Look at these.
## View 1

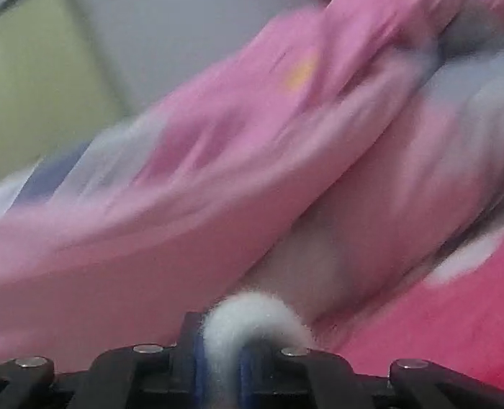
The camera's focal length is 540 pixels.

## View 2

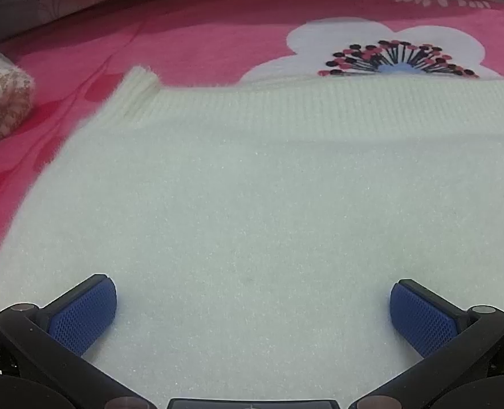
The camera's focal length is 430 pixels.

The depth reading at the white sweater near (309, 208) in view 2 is 16.9 cm.
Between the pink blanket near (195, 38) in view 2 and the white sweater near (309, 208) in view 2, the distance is 25.6 cm.
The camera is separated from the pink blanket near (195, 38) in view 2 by 36.1 cm.
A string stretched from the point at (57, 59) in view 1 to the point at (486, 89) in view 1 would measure 185.9 cm.
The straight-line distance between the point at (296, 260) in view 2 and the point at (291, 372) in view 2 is 4.3 cm.
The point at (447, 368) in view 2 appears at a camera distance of 6.8 cm.
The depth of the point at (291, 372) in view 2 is 12.3 cm.
